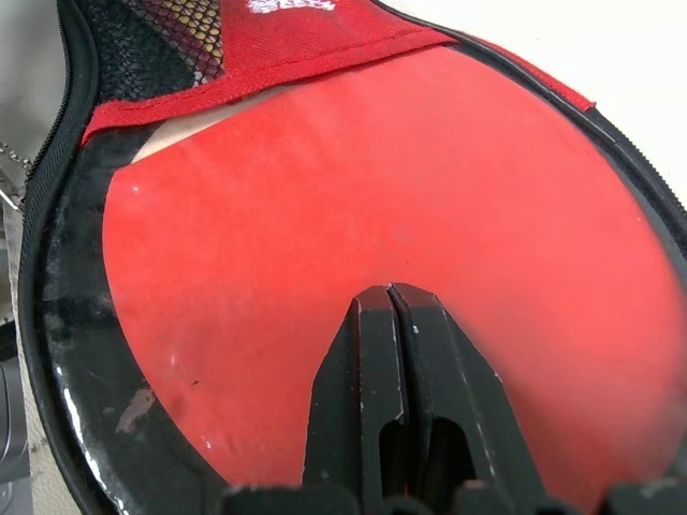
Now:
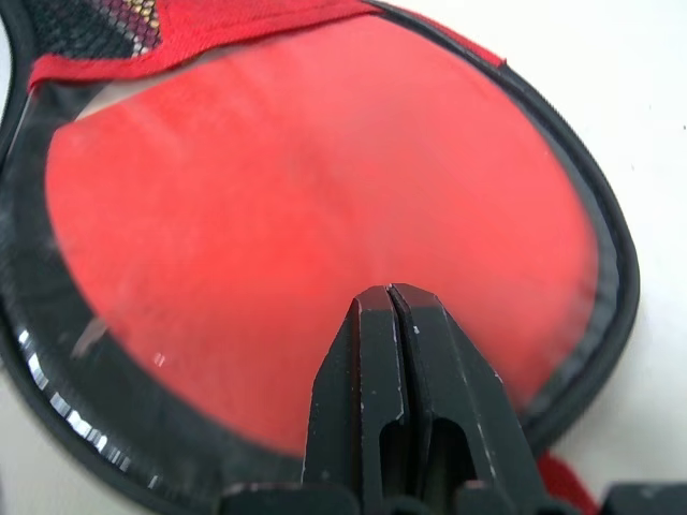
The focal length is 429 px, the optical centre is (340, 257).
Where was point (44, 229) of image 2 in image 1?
[97, 262]
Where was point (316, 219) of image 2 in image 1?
[372, 267]
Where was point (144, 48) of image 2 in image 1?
[205, 78]
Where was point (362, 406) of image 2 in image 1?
on the gripper
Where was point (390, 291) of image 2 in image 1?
on the gripper
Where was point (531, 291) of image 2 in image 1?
[608, 368]
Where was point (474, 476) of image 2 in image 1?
on the gripper
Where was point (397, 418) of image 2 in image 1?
on the gripper
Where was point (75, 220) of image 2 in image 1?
[127, 254]
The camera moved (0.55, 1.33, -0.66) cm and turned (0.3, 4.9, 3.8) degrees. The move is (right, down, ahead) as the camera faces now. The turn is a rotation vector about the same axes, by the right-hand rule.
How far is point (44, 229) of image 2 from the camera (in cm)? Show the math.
In image 1: (97, 262)
Lens distortion: small
Corrected for the turn = (97, 262) rotated by (-0.3, -4.9, -3.8) degrees = (47, 283)
Shift in y = 283 - 229 = 54 px
Pixels from centre = 283 - 257 = 26 px
Depth = (focal length × move down - pixels from centre × move ahead) / shift = (429 × 1.33 - 26 × (-0.66)) / 54 = (570.57 - (-17.16)) / 54 = 587.73 / 54 = 10.9 cm
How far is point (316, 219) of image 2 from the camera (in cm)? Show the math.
In image 1: (372, 267)
Lens distortion: small
Corrected for the turn = (372, 267) rotated by (-0.3, -4.9, -3.8) degrees = (336, 268)
Shift in y = 268 - 219 = 49 px
Pixels from centre = 268 - 257 = 11 px
Depth = (focal length × move down - pixels from centre × move ahead) / shift = (429 × 1.33 - 11 × (-0.66)) / 49 = (570.57 - (-7.26)) / 49 = 577.83 / 49 = 11.8 cm
